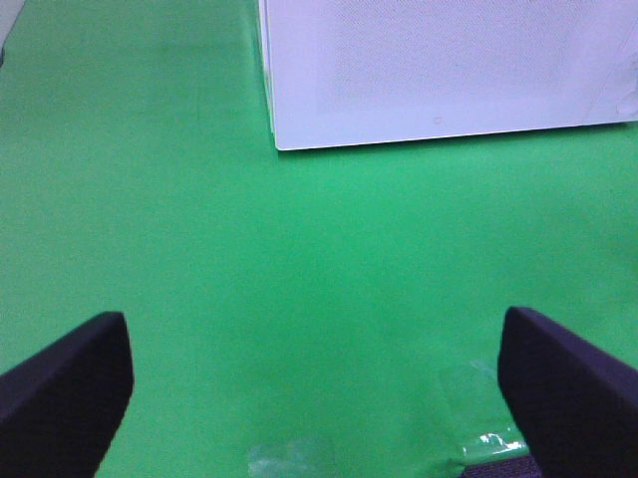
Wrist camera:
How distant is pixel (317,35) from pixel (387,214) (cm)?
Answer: Around 18.6 cm, point to point.
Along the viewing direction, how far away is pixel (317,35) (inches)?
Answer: 17.7 in, roughly.
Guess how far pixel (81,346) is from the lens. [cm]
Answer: Depth: 9.8 cm.
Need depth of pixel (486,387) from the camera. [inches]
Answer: Around 15.2 in.
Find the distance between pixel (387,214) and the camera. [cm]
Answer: Maybe 50.2 cm.
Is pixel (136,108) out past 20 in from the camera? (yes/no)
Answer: yes
